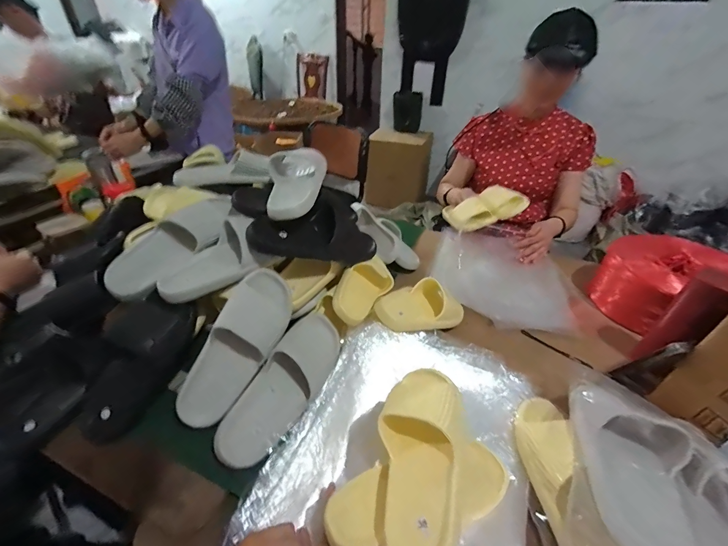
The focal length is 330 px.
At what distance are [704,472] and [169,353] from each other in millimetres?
782

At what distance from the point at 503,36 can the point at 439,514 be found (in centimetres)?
241.9

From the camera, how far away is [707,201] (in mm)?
1691

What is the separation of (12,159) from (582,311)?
5.333 ft

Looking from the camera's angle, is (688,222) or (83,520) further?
(688,222)

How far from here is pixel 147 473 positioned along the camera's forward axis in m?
0.48

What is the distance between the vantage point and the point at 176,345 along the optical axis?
581 mm

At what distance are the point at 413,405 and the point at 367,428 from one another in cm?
15.1

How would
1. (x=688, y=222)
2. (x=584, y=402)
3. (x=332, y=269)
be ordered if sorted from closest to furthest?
(x=584, y=402) < (x=332, y=269) < (x=688, y=222)

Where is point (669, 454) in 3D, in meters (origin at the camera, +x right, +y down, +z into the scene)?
(0.407, 0.242, 0.432)

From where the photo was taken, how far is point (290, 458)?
476mm

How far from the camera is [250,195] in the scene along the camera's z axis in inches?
26.07

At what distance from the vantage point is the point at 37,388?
57.4 centimetres

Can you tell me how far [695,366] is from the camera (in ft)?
1.61

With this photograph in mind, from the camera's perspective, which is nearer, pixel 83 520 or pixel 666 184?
pixel 83 520

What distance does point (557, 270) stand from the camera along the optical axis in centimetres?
89.0

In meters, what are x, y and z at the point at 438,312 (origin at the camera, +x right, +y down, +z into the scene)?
(0.153, 0.080, 0.665)

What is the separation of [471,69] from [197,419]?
2.39 m

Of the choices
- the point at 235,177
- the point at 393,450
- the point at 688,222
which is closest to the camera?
the point at 393,450

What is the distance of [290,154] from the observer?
0.76m

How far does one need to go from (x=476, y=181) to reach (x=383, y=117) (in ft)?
4.88

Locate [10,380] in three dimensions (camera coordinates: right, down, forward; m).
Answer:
(-0.633, 0.192, 0.585)

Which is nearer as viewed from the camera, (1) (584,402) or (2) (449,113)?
(1) (584,402)
